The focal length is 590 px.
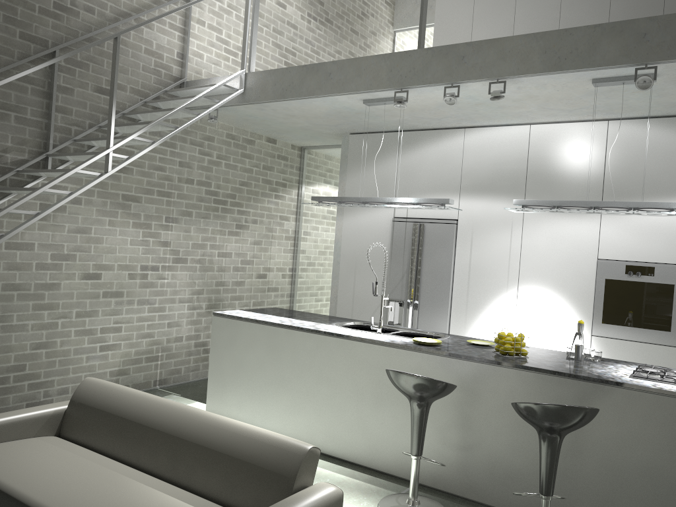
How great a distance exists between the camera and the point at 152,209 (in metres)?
6.06

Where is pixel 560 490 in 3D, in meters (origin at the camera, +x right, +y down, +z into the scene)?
(1.38, 1.48, 3.64)

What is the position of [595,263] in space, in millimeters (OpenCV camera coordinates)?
(2350, 87, 5337)

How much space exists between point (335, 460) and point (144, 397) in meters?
1.77

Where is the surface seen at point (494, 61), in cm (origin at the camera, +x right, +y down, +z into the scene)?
(117, -144, 438)

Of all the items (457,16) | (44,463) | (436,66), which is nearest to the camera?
(44,463)

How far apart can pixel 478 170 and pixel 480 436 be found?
2951 mm

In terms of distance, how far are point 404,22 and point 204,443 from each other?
28.1 ft

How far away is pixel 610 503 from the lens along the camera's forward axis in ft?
11.4

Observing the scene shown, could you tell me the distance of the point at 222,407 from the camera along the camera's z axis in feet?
17.2

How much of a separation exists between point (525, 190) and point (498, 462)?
282 cm

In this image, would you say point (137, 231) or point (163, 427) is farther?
point (137, 231)

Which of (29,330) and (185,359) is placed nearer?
(29,330)

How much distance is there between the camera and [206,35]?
6514 millimetres

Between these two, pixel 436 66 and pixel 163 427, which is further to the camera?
pixel 436 66

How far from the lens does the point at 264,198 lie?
24.6ft

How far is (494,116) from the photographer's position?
5.55 m

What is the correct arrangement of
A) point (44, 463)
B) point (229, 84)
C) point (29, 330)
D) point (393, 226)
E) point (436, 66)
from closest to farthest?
point (44, 463)
point (436, 66)
point (29, 330)
point (229, 84)
point (393, 226)

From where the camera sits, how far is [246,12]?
5.75m

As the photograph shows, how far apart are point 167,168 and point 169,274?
114 centimetres

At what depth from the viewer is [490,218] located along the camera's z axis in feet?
19.3

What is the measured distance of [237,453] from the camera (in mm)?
2871

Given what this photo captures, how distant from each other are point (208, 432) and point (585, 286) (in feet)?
12.5
